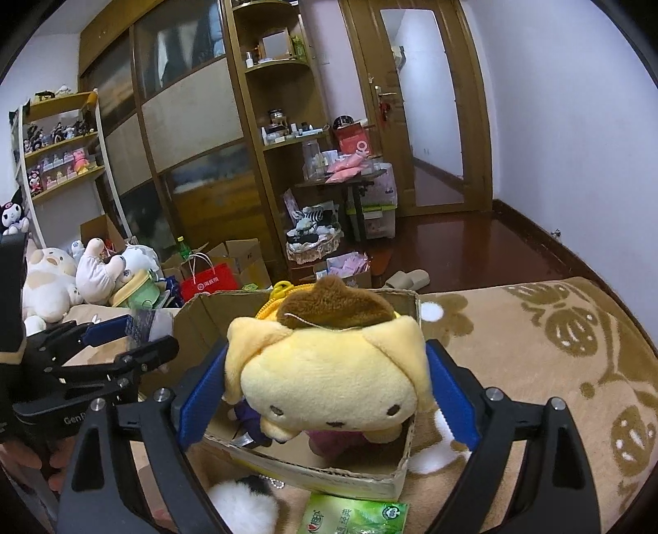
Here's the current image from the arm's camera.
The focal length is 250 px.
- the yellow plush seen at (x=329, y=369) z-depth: 8.8 cm.
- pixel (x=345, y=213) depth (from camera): 152.0 cm.
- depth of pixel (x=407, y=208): 178.9 cm.
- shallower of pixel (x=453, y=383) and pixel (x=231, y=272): Pixel (x=453, y=383).
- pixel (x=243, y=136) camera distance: 107.6 cm.
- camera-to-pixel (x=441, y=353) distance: 9.2 cm.
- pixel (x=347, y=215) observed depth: 151.4 cm.
